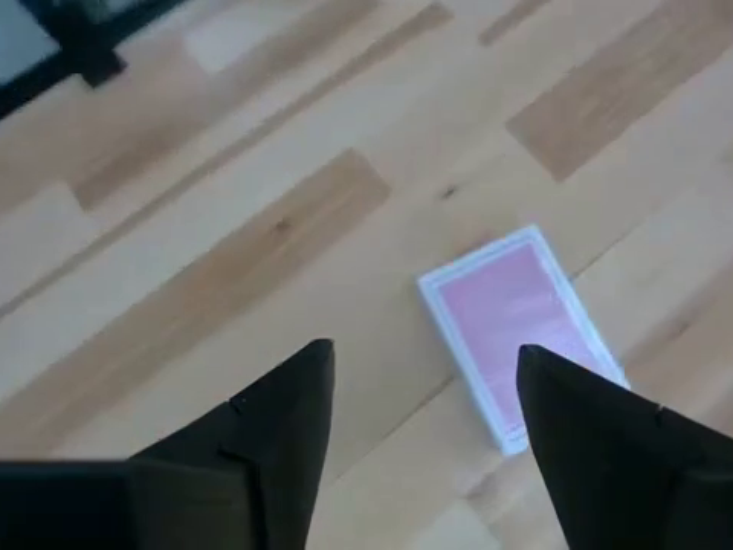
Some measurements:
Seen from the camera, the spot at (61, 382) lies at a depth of 10.0 inches.
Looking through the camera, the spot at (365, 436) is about 9.6 inches away.
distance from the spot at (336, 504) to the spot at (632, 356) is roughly 6.5 inches
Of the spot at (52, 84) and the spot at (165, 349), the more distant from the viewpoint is the spot at (52, 84).
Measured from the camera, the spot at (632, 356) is 9.8 inches away.
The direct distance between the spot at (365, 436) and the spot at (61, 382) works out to 6.2 inches.
